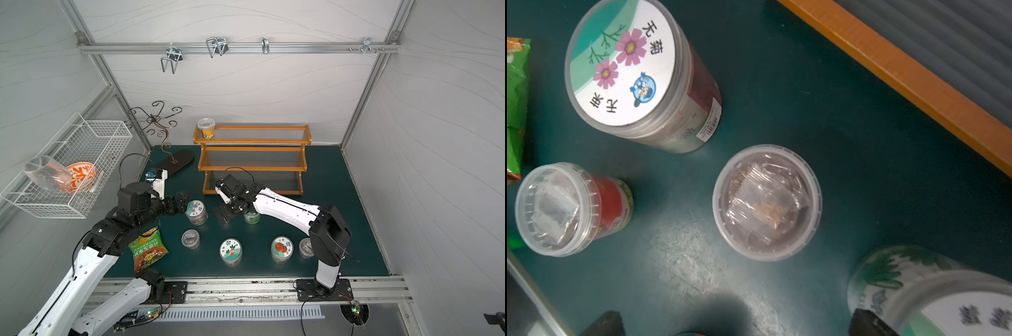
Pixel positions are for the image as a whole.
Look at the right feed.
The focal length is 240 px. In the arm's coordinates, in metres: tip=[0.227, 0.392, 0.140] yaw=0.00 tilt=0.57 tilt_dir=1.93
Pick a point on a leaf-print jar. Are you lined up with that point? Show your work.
Leaf-print jar: pixel (940, 317)
Spot straight below the gripper: (766, 259)
Gap right in the picture ~ 0.089 m
Gap up in the picture ~ -0.003 m
Picture right, in the arm's axes = (cos(yaw), sin(yaw)) = (cos(0.00), sin(0.00)) = (1.000, 0.000)
Picture up, in the arm's axes = (-sin(yaw), cos(yaw)) = (0.000, 1.000)
Move = gap right * picture right + gap up * picture up = 0.089 * (1.000, 0.000) + (-0.003) * (0.000, 1.000) = (0.089, -0.003) m
New position = tip + move = (0.227, 0.392) + (0.089, -0.003) = (0.316, 0.389) m
Distance to move = sqrt(0.089**2 + (-0.003)**2) = 0.089 m
Lined up (within 0.02 m)? 0.089 >= 0.02, so no
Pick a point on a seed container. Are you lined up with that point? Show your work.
Seed container: pixel (767, 201)
Spot straight below the gripper: (766, 259)
Gap right in the picture ~ 0.007 m
Gap up in the picture ~ 0.048 m
Picture right, in the arm's axes = (cos(yaw), sin(yaw)) = (cos(0.00), sin(0.00)) = (1.000, 0.000)
Picture up, in the arm's axes = (-sin(yaw), cos(yaw)) = (0.000, 1.000)
Move = gap right * picture right + gap up * picture up = 0.007 * (1.000, 0.000) + 0.048 * (0.000, 1.000) = (0.007, 0.048) m
New position = tip + move = (0.227, 0.392) + (0.007, 0.048) = (0.234, 0.440) m
Distance to move = sqrt(0.007**2 + 0.048**2) = 0.049 m
Lined up (within 0.02 m)? 0.049 >= 0.02, so no
